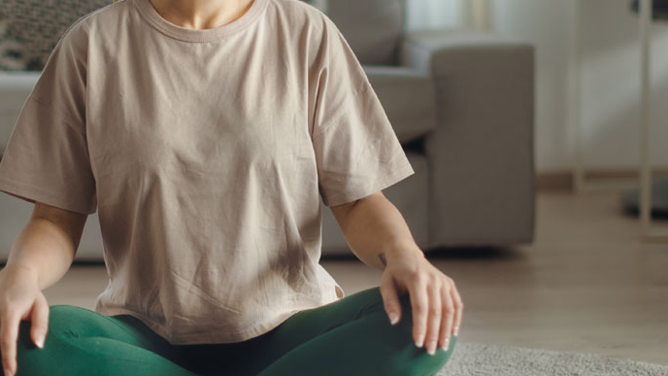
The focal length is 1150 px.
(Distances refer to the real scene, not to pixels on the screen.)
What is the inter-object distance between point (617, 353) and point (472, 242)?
0.76 m

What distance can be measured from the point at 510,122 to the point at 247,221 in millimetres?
1426

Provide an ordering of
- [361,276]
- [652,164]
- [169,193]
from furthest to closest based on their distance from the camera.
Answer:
[652,164], [361,276], [169,193]

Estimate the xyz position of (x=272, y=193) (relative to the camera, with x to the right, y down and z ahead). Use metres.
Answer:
(-0.08, 0.01, 1.42)

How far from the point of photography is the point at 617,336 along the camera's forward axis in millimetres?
2140

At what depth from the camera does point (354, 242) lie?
1417mm

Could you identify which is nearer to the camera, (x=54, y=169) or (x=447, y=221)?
(x=54, y=169)

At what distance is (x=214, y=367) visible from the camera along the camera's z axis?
1.47 metres

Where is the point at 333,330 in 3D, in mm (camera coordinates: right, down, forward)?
(0, 163, 1326)

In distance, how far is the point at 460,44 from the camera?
2.76 meters

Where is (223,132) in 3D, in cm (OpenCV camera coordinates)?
(-13, -7, 141)

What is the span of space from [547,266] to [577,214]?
2.32 ft

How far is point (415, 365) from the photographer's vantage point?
1308 millimetres

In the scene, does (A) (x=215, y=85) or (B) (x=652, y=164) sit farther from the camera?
(B) (x=652, y=164)

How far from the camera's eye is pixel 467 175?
2.73m

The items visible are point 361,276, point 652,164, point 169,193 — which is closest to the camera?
point 169,193

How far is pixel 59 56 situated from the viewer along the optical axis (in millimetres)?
1409

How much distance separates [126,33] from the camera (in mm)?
1429

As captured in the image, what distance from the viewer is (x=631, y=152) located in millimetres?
3864

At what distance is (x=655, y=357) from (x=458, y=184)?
82 centimetres

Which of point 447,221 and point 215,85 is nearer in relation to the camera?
point 215,85

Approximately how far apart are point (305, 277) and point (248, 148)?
0.63 ft

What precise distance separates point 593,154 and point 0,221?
2032 millimetres
